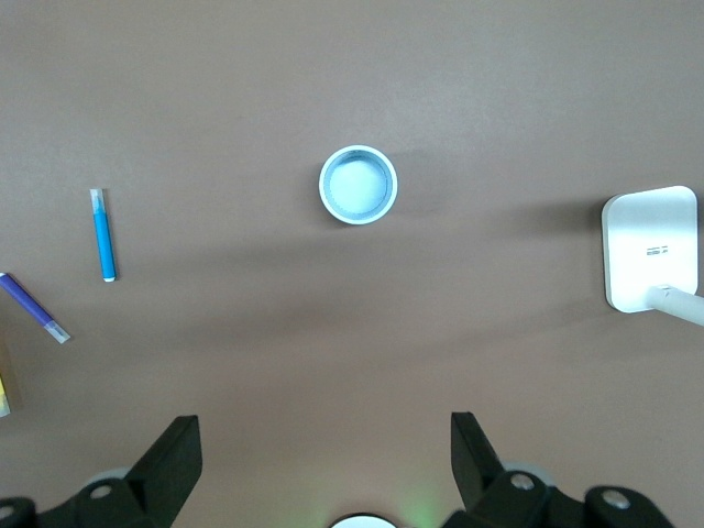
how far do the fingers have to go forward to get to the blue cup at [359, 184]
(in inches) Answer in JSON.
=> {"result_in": 16.3}
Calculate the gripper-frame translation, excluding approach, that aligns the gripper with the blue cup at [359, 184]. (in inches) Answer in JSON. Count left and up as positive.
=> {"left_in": -0.8, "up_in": 4.7}
